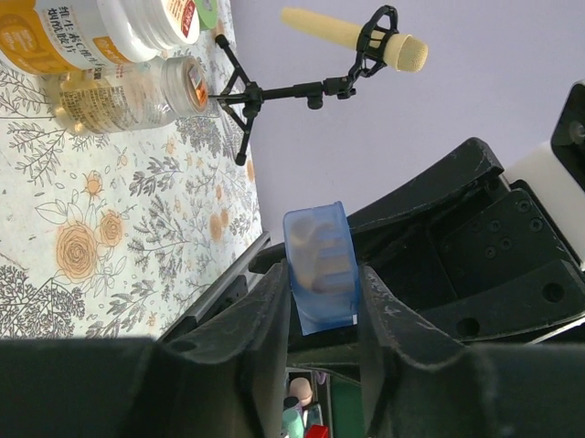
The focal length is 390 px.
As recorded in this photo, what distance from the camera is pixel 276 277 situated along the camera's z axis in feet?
0.41

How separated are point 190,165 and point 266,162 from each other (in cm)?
31.4

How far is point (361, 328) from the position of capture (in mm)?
120

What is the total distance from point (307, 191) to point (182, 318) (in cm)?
42.4

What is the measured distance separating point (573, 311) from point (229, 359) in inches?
5.18

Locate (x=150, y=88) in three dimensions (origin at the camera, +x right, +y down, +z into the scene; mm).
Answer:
(-92, -85, 265)

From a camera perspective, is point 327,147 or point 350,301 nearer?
point 350,301

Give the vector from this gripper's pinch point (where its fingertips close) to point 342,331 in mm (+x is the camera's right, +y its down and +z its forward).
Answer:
(8, 24, 3)

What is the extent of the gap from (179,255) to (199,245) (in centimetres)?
5.6

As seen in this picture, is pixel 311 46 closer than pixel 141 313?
No

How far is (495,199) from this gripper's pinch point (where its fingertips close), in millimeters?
92

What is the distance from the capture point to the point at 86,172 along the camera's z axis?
307 millimetres

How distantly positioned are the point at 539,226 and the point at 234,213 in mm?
512

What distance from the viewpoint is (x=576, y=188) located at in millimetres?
155

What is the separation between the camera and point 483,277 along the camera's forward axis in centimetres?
17.2

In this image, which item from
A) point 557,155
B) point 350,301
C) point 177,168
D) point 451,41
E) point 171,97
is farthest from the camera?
point 451,41

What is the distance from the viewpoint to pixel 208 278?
1.663 feet

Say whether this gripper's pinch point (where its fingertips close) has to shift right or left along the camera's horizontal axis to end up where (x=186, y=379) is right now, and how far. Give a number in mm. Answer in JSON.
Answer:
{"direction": "left", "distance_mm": 24}

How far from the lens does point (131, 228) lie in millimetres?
355

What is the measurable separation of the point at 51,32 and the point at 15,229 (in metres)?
0.11

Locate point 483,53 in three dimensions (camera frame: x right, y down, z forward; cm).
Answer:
(34.8, -30.2, 68.5)

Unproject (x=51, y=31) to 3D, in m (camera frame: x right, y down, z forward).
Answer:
(-0.131, -0.103, 0.227)

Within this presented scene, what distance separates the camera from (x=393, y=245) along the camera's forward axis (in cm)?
19.5

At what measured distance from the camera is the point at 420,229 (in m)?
0.19

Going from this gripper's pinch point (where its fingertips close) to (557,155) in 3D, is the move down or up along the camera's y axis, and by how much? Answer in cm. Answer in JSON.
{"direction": "up", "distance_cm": 4.9}

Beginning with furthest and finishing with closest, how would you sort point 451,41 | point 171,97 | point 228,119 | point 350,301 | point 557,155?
point 451,41 > point 228,119 > point 171,97 > point 557,155 > point 350,301
